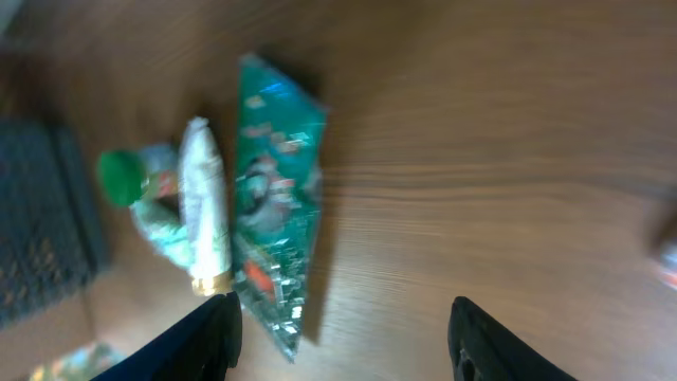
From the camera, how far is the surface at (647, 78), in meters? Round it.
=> 0.18 m
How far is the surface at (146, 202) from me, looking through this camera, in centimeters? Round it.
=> 50 cm
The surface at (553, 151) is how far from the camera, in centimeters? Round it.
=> 21 cm
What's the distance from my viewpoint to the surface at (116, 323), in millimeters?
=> 795 mm
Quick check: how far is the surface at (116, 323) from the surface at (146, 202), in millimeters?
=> 478 mm
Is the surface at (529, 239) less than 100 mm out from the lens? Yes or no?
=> No
